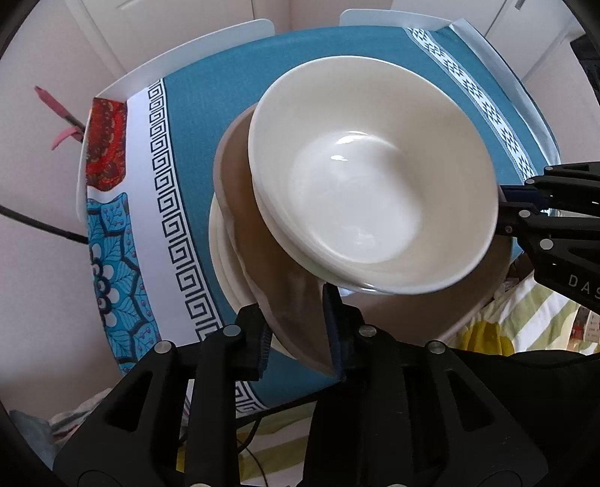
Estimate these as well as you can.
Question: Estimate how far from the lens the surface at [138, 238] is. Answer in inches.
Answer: 7.3 inches or so.

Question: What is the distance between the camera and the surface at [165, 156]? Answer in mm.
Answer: I'd estimate 205 millimetres.

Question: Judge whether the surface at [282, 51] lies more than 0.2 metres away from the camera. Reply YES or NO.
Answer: YES

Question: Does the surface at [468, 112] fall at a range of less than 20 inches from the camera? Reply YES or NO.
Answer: YES

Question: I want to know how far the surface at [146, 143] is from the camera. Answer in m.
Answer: It's about 0.210 metres away.

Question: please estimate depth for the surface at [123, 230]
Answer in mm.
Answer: I'd say 185 millimetres.

